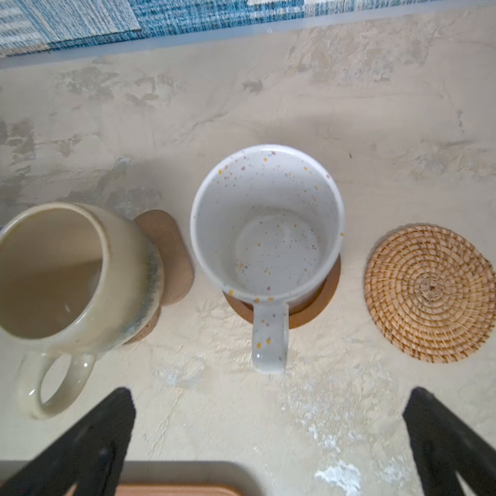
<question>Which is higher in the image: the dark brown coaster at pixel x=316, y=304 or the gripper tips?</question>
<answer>In the image, the dark brown coaster at pixel x=316, y=304 appears higher than the gripper tips.</answer>
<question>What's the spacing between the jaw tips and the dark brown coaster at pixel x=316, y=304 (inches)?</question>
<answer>The fingertips are 5.9 inches from the dark brown coaster at pixel x=316, y=304.</answer>
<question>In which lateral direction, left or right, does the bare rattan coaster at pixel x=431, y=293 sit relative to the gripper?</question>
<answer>Confirmed: right.</answer>
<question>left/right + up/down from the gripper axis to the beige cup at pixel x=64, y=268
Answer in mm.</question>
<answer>In the end effector's frame, pointing the fingers straight at the beige cup at pixel x=64, y=268 calls for a shift of 165 millimeters to the left and 31 millimeters down.</answer>
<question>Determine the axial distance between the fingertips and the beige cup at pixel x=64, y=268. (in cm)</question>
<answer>13.8 centimeters in the pointing direction.</answer>
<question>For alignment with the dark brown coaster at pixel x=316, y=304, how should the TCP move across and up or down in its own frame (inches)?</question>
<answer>The sideways and vertical offset from the gripper's axis to the dark brown coaster at pixel x=316, y=304 is 1.7 inches to the right and 2.4 inches down.</answer>
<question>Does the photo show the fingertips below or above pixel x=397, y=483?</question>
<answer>The fingertips appear above pixel x=397, y=483 in the photo.</answer>
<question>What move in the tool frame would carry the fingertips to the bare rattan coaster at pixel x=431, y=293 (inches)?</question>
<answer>Measured from the fingertips in the gripper frame, the bare rattan coaster at pixel x=431, y=293 lies 5.4 inches to the right, 2.0 inches down and 5.2 inches forward.</answer>
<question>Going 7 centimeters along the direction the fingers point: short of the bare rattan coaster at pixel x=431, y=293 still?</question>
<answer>Yes</answer>
